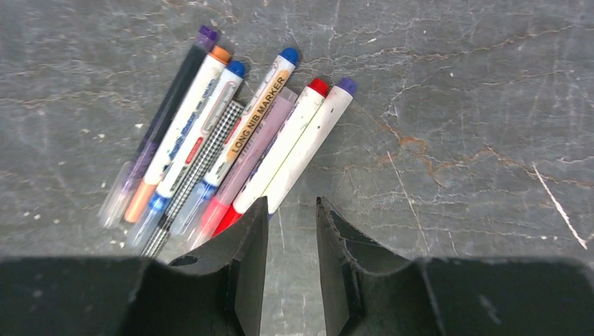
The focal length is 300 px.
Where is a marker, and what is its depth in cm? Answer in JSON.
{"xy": [132, 171], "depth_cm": 18.8}
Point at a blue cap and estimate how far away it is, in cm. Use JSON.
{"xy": [289, 54], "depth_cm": 16.9}
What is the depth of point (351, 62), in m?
0.177
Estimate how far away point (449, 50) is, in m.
0.173
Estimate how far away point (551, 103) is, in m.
0.176
